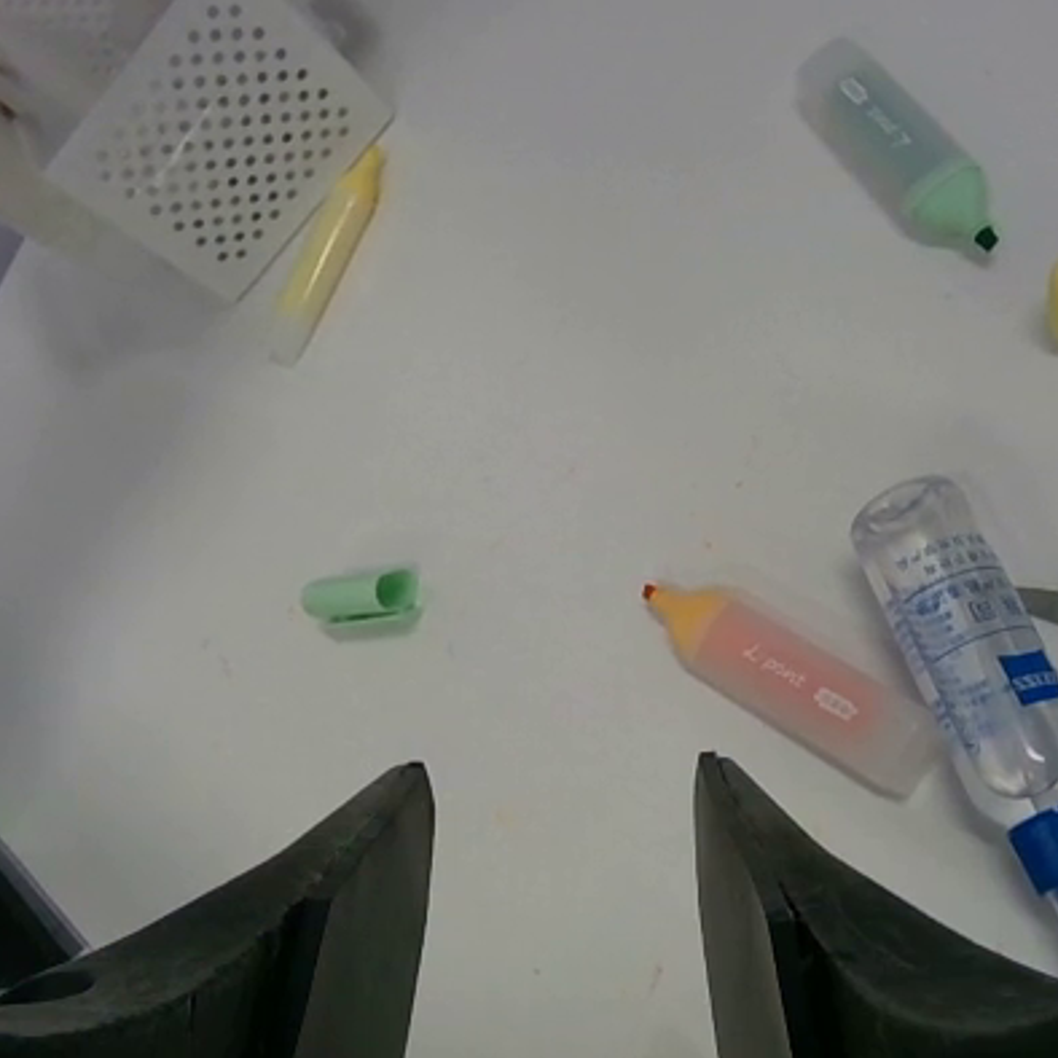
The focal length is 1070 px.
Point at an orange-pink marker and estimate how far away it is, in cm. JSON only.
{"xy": [734, 645], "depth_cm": 30.7}
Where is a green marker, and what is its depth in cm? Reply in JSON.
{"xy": [857, 108], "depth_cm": 33.6}
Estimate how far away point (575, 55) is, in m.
0.43
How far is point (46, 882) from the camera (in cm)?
46.2
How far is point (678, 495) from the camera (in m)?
0.34
